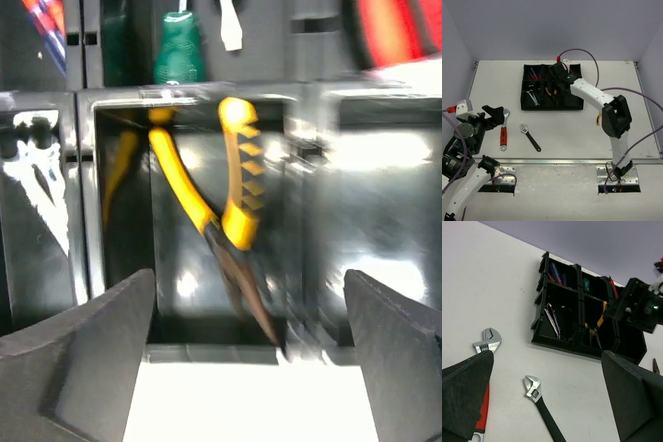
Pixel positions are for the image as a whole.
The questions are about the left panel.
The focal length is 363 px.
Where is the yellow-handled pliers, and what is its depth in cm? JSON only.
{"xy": [229, 202], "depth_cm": 20.1}
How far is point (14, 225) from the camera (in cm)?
27.3
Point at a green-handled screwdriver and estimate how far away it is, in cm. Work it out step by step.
Pixel: (181, 55)
Edges: (160, 47), (200, 47)
Span in pixels = 200 − 160 = 40 px
True span ≈ 2.5 cm
Depth = focal length × true span / span in pixels = 363 × 2.5 / 40 = 22.7 cm
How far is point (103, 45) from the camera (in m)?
0.189
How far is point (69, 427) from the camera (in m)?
0.077
